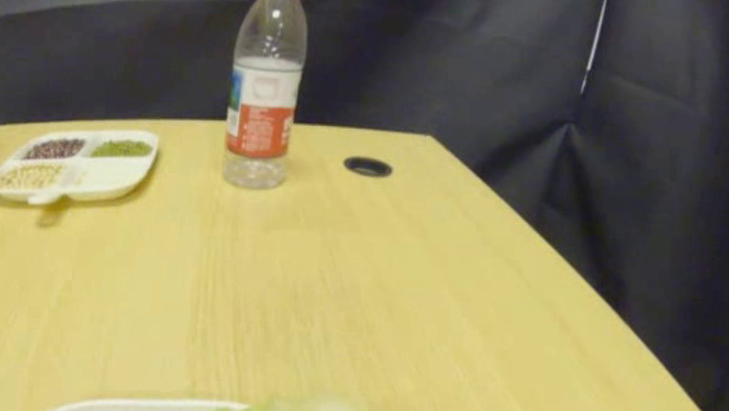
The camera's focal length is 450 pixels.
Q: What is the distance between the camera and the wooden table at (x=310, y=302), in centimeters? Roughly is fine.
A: Depth: 28 centimeters.
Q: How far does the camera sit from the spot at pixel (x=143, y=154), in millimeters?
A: I'd estimate 428 millimeters.
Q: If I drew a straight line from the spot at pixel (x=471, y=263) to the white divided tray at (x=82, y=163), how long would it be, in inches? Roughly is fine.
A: It's about 15 inches.
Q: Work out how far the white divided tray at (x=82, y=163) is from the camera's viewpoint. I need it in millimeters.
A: 380 millimeters, roughly.
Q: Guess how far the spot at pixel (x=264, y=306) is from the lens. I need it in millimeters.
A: Close to 268 millimeters.
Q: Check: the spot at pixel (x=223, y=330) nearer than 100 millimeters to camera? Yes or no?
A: No.
